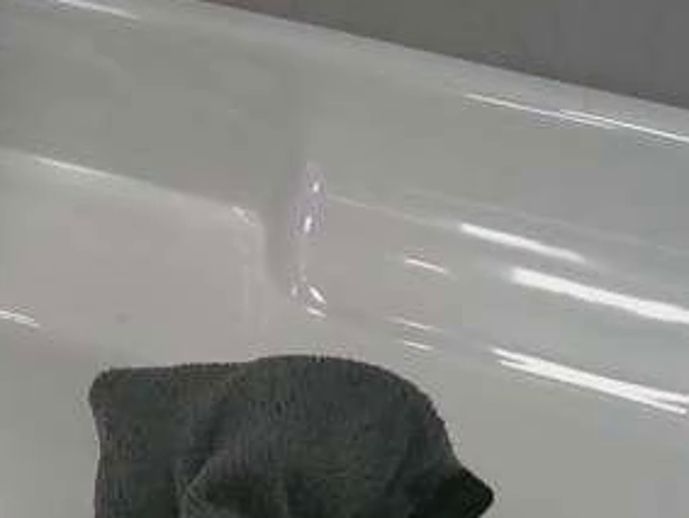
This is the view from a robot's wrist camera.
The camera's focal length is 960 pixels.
What is the true 3D distance from the spot at (595, 35) to the spot at (346, 40)? Report lengths in centimeters. Roughly is fine.
9
How far would I have to move to get from the spot at (183, 96) to the spot at (517, 356) in a straight line? Report lengths in centimeters. Roughly is fine.
16
distance from camera to the spot at (157, 66)? Report lengths in centimeters. Roughly is fine.
36
How far is the spot at (303, 105) from the spot at (230, 190)? Report lengths in centimeters. Roughly is fine.
4
How far away does the spot at (346, 40) sit from the point where this was shot? Report lengths in centimeters. Roughly is fine.
36
